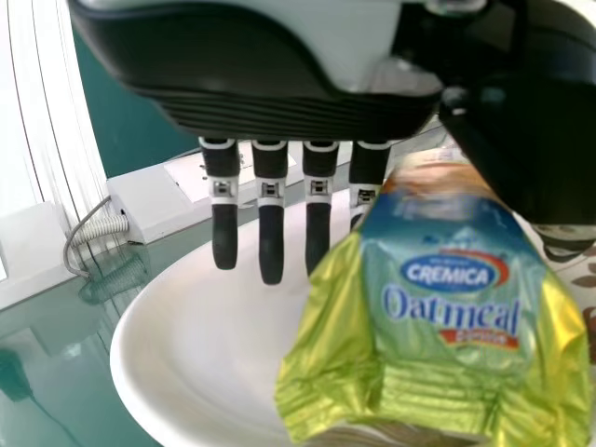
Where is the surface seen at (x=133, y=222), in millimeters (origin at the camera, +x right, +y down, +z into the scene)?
(-206, 9, 409)

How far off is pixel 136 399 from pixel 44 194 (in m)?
0.41

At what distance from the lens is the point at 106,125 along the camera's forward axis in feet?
1.43

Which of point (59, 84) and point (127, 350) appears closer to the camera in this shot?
point (127, 350)

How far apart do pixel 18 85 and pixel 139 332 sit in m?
0.42

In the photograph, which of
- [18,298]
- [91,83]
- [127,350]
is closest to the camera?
[127,350]

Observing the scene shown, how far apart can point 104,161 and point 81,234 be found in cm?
10.8

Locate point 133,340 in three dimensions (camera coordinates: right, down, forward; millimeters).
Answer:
(-66, 48, 126)

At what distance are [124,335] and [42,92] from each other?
416 millimetres

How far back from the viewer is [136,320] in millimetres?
137

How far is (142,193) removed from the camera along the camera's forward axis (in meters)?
0.43

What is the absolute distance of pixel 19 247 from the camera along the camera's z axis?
323 millimetres

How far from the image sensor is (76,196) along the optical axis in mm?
412

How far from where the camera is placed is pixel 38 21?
0.36 meters

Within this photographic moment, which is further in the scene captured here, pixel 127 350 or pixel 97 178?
pixel 97 178

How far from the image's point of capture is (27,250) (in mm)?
328

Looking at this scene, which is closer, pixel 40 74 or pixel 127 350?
pixel 127 350

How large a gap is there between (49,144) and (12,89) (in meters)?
0.09

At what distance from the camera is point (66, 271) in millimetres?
345

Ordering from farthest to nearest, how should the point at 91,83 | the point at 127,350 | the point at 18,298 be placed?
the point at 91,83 → the point at 18,298 → the point at 127,350

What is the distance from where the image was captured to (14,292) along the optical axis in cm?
30.3

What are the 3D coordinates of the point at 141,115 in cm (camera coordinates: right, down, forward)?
(-22.9, -13.5, 46.8)

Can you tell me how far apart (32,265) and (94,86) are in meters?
0.25
